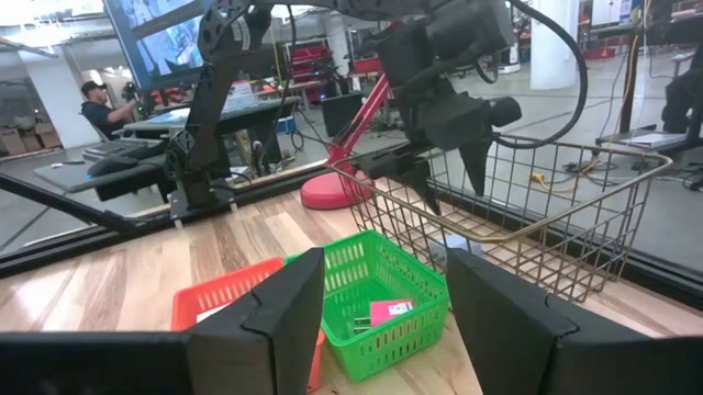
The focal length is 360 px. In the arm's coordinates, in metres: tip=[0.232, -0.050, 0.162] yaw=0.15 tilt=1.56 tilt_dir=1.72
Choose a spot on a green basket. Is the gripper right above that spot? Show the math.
Green basket: at (375, 273)
Where the gripper would land: below the image
Offset right in the image ≈ -0.007 m
Offset up in the image ≈ 0.262 m
Image right, in the arm's axes = (cos(yaw), sin(yaw)) = (cos(0.15), sin(0.15)) = (0.989, 0.149)
Image up, in the arm's axes = (-sin(yaw), cos(yaw)) = (-0.149, 0.989)
Move = offset right × image right + offset up × image up = -0.007 × (0.989, 0.149) + 0.262 × (-0.149, 0.989) = (-0.046, 0.258) m
Goal = tip + move = (0.232, -0.050) + (-0.046, 0.258) = (0.186, 0.208) m
Distance to move = √((-0.046)² + 0.258²) = 0.262 m
Lined up (within 0.02 m)? 0.262 ≥ 0.02, so no
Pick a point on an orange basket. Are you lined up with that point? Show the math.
Orange basket: at (213, 294)
Where the gripper would land: below the image
Offset right in the image ≈ -0.172 m
Offset up in the image ≈ 0.208 m
Image right, in the arm's axes = (cos(yaw), sin(yaw)) = (cos(0.15), sin(0.15)) = (0.989, 0.149)
Image up, in the arm's axes = (-sin(yaw), cos(yaw)) = (-0.149, 0.989)
Move = offset right × image right + offset up × image up = -0.172 × (0.989, 0.149) + 0.208 × (-0.149, 0.989) = (-0.201, 0.180) m
Goal = tip + move = (0.232, -0.050) + (-0.201, 0.180) = (0.031, 0.130) m
Distance to move = √((-0.201)² + 0.180²) = 0.270 m
Lined up (within 0.02 m)? 0.270 ≥ 0.02, so no
